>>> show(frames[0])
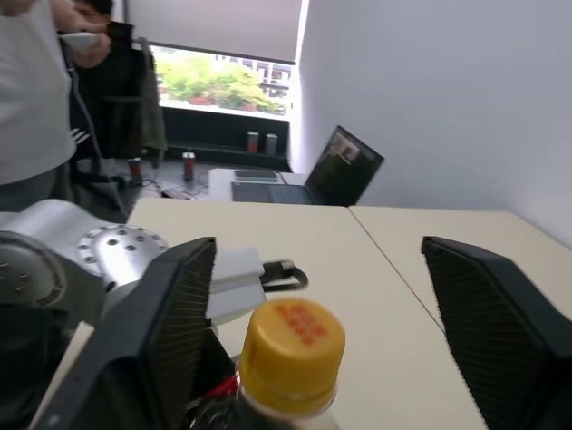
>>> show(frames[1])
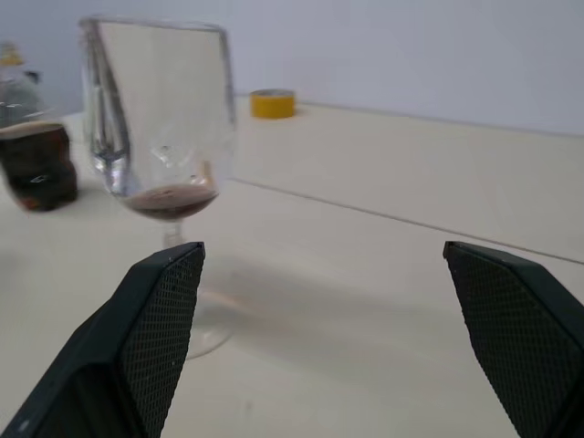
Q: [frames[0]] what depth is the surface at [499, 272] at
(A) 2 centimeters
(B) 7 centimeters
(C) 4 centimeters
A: B
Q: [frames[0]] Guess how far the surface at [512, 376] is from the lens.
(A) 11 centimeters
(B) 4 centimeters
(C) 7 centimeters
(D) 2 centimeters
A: C
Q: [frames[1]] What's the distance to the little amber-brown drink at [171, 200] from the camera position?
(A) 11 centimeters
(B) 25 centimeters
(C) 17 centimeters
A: C
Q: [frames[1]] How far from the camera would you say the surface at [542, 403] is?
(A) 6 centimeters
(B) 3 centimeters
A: A
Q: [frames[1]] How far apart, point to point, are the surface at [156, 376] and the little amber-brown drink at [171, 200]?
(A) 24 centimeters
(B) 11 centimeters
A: B
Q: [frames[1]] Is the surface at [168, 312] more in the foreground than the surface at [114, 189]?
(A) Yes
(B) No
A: A
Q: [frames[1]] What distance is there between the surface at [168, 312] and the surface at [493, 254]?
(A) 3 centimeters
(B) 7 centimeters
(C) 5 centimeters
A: B
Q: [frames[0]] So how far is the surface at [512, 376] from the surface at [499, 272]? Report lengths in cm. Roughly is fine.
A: 2 centimeters
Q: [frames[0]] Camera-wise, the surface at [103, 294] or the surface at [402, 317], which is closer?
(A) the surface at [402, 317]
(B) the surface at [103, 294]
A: B
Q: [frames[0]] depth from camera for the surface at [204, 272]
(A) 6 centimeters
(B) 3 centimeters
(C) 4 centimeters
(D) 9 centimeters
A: D
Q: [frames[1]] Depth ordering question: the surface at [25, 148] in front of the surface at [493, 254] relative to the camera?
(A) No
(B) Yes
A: A
